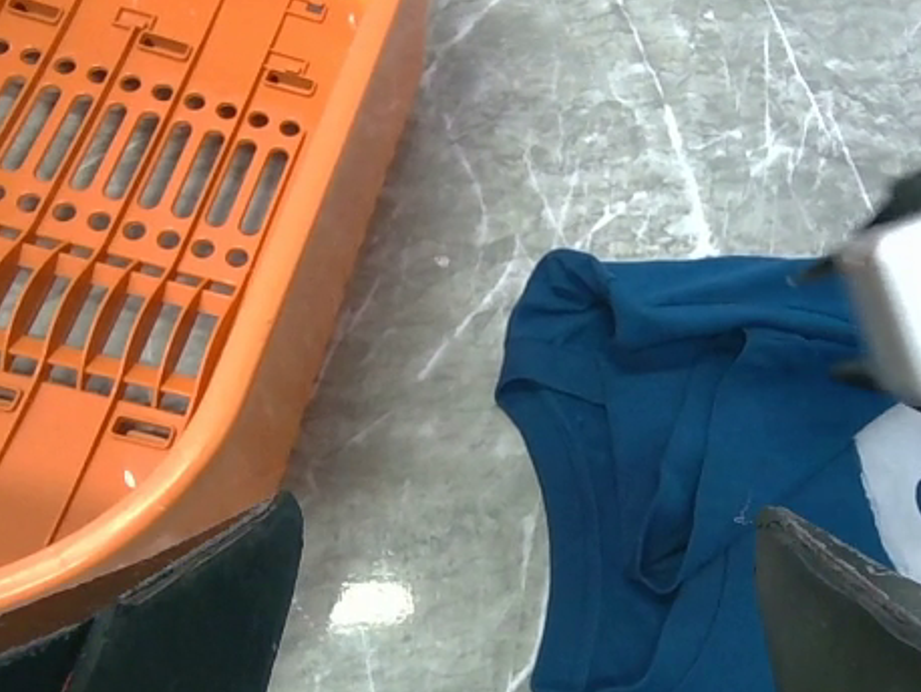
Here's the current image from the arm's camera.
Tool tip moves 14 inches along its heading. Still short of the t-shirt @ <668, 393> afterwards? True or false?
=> false
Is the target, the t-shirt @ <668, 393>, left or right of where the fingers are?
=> right
